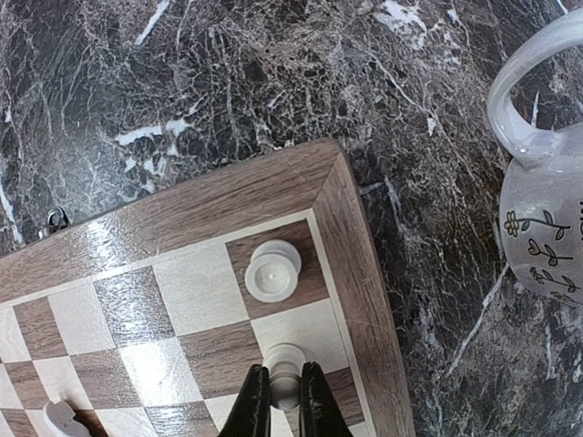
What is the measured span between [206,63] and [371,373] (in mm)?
157

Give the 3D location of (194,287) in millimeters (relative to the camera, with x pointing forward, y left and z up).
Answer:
(112, 33, -25)

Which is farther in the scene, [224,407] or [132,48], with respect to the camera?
[132,48]

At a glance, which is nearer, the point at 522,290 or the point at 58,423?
the point at 58,423

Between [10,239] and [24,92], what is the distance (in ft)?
0.30

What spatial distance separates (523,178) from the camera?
11.0 cm

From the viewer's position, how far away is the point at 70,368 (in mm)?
113

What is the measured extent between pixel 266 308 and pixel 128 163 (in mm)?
94

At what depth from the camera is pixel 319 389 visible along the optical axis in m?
0.07

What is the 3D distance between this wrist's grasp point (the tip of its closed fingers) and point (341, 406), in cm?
3.7

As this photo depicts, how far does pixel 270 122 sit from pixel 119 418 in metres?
0.16

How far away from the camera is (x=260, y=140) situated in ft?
0.45

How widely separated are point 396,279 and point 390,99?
8.4 cm

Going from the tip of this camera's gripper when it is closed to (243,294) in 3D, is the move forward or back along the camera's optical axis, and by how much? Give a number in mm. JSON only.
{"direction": "forward", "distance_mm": 18}

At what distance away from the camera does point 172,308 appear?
112mm

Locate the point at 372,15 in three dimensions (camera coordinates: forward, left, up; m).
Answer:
(0.135, -0.046, 0.106)

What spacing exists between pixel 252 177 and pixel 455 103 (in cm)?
10.9

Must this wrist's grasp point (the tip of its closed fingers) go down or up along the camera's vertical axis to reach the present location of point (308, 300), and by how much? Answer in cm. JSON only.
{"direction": "up", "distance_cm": 2.2}

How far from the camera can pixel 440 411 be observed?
5.31 inches

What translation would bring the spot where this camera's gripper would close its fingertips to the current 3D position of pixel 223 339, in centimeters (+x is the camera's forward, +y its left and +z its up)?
(1.8, 2.3, 0.6)

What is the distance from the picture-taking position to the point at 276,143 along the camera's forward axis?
5.35 inches

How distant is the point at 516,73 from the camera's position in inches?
3.14

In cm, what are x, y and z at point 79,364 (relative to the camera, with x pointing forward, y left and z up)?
(11.3, 9.4, -6.7)

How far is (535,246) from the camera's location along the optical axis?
0.10m

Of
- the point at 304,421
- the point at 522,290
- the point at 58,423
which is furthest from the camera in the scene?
the point at 522,290

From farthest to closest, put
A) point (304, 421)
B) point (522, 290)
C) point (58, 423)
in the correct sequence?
point (522, 290)
point (58, 423)
point (304, 421)
